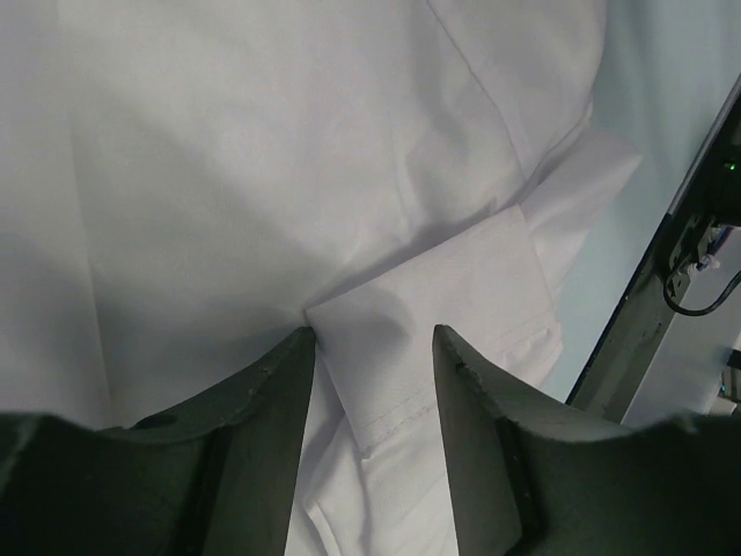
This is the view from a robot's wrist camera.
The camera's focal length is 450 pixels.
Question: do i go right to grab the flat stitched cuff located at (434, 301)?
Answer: yes

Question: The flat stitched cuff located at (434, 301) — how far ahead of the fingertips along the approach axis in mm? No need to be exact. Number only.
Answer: 21

